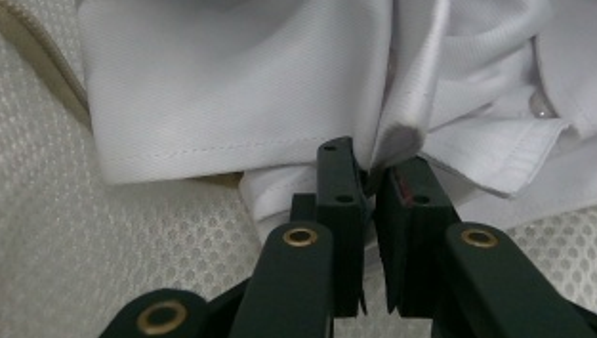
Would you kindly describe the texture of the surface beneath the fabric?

A mesh with small holes

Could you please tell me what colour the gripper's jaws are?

The gripper's jaws are black.

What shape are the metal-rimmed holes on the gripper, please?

Round, like rings

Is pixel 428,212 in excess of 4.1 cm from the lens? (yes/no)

Yes

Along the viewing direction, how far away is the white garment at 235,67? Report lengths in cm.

12.6

